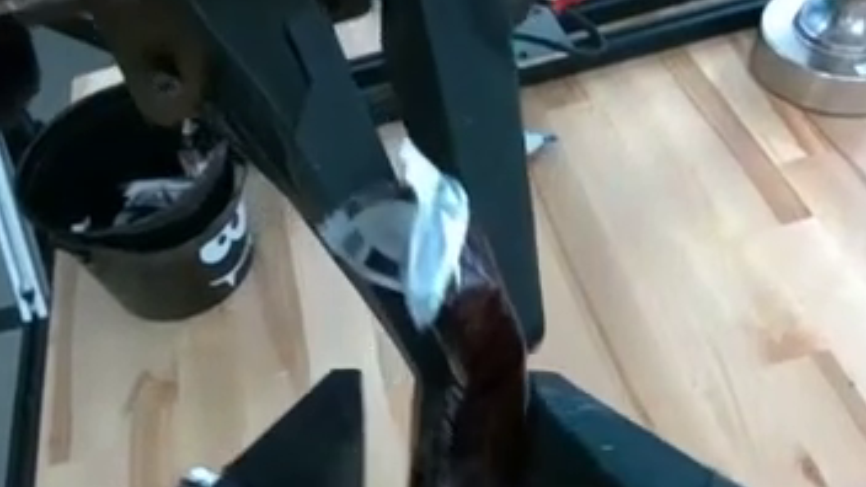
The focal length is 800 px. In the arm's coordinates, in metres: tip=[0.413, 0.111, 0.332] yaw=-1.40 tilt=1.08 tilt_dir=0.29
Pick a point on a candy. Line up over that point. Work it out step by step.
Candy: at (461, 421)
Where the gripper would land: (461, 421)
Error right in the picture ≈ 0.001 m
Error up in the picture ≈ -0.008 m
Picture right, in the arm's axes = (cos(yaw), sin(yaw)) = (cos(-1.40), sin(-1.40)) = (0.170, -0.985)
Picture up, in the arm's axes = (-sin(yaw), cos(yaw)) = (0.985, 0.170)
Move = error right × picture right + error up × picture up = 0.001 × (0.170, -0.985) + (-0.008) × (0.985, 0.170) = (-0.008, -0.002) m
Goal = tip + move = (0.413, 0.111) + (-0.008, -0.002) = (0.405, 0.109) m
Length of the move = √((-0.008)² + (-0.002)²) = 0.008 m
Lined up before moving (within 0.02 m)? 0.008 < 0.02, so yes
